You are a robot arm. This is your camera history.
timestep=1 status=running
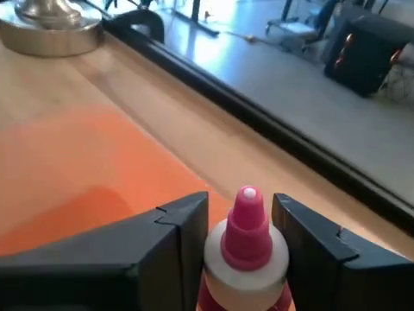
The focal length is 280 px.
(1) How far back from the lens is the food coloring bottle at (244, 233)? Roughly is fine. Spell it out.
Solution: Seventy-five millimetres
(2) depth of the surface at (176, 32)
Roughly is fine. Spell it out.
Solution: Two thousand seven hundred seventy-four millimetres
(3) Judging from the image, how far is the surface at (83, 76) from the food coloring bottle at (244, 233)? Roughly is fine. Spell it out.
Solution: Three hundred thirty millimetres
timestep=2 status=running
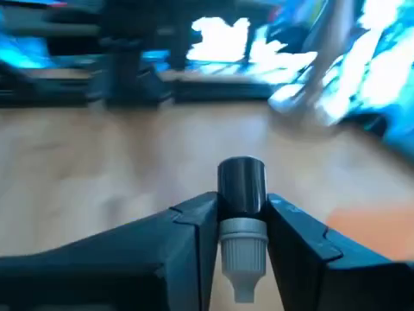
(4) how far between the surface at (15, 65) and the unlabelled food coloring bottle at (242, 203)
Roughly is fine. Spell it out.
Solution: Four hundred fifty-one millimetres
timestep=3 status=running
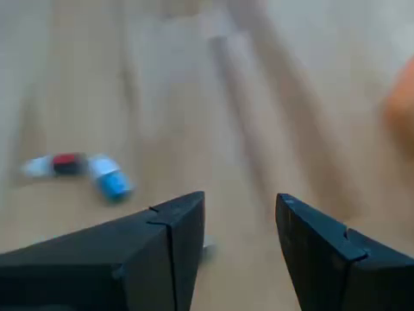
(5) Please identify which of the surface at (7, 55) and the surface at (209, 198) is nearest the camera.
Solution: The surface at (209, 198)
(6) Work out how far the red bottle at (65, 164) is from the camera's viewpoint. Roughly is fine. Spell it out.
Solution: Two hundred forty-six millimetres
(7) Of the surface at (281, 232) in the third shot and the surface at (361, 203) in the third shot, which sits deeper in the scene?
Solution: The surface at (361, 203) in the third shot
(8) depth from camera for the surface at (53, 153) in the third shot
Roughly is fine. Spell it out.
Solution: Two hundred sixty-one millimetres
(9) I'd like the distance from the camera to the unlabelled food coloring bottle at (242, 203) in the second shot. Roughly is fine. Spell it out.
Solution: Ninety-six millimetres
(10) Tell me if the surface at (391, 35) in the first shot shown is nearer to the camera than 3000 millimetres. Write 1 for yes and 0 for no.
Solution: 1
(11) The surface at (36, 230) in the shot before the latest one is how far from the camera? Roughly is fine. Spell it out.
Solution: Two hundred forty millimetres
